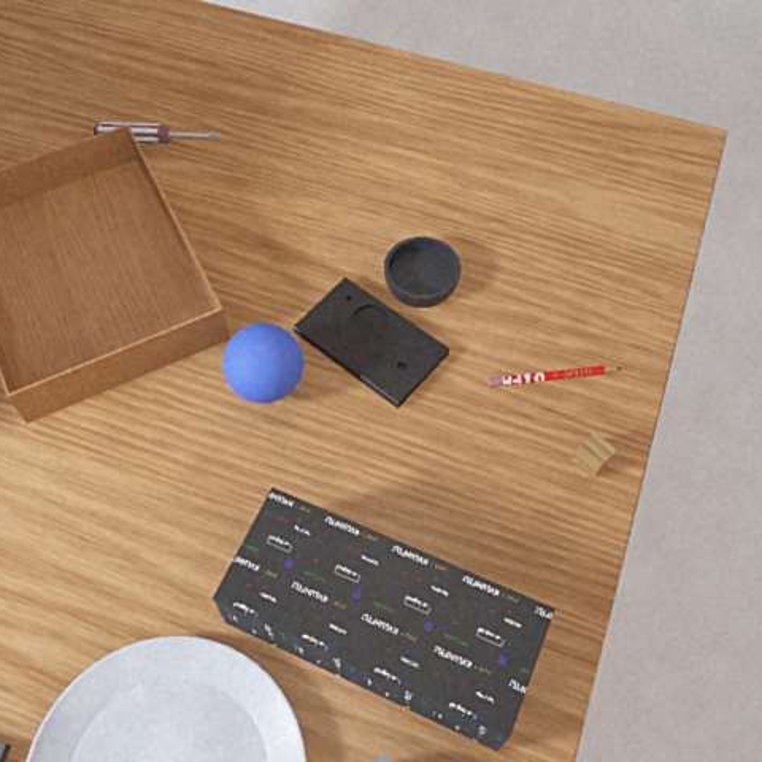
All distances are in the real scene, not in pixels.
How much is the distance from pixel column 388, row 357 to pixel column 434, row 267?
Around 10.9 cm
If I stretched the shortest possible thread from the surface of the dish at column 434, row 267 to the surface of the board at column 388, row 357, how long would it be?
Around 1.3 cm
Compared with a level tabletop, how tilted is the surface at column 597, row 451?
Around 1°
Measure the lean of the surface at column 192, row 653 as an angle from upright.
Around 63°
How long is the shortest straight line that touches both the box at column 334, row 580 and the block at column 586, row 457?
Around 13.5 cm
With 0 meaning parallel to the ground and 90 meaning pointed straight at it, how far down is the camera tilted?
Around 60°
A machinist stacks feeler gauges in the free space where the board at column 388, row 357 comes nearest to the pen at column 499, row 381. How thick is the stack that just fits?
Around 4.2 cm
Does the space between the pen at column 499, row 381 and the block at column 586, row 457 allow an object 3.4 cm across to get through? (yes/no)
Yes
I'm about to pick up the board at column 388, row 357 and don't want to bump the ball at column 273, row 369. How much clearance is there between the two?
Around 2.5 cm
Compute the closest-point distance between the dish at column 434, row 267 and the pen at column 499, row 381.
Around 8.6 cm
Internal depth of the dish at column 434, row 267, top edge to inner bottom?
Around 1.5 cm
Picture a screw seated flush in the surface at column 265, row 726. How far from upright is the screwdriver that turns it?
Around 23°
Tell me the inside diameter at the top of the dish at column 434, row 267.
Around 6.1 cm
